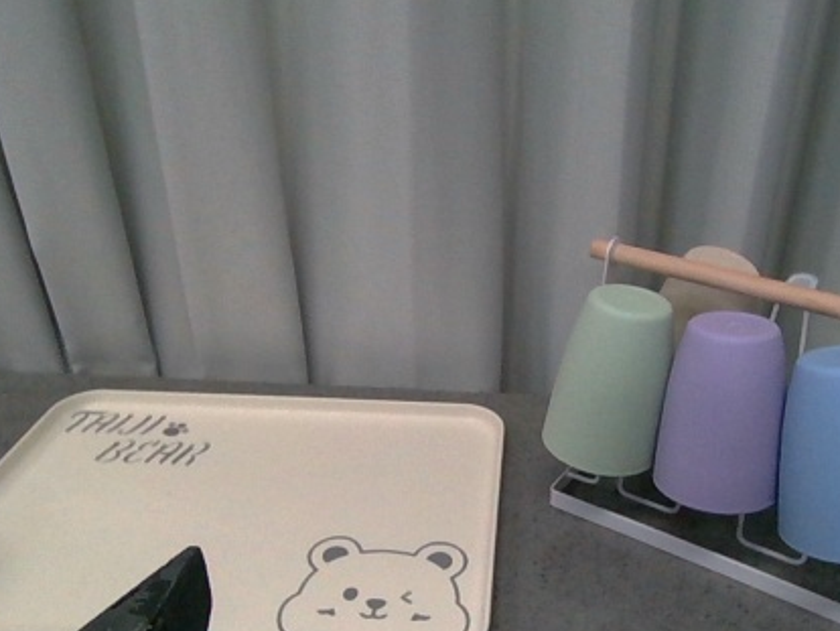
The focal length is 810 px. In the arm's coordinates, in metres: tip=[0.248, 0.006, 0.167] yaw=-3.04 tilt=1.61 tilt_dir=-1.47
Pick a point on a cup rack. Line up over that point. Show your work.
Cup rack: at (806, 299)
Spot straight below the gripper: below the picture
Gap right in the picture ≈ 0.192 m
Gap up in the picture ≈ 0.367 m
Picture right, in the arm's axes = (cos(yaw), sin(yaw)) = (cos(-3.04), sin(-3.04)) = (-0.995, -0.101)
Picture up, in the arm's axes = (-sin(yaw), cos(yaw)) = (0.101, -0.995)
Move = gap right × picture right + gap up × picture up = 0.192 × (-0.995, -0.101) + 0.367 × (0.101, -0.995) = (-0.154, -0.385) m
New position = tip + move = (0.248, 0.006) + (-0.154, -0.385) = (0.094, -0.379) m
Distance to move = √((-0.154)² + (-0.385)²) = 0.415 m
Already lined up (within 0.02 m)? 0.415 ≥ 0.02, so no
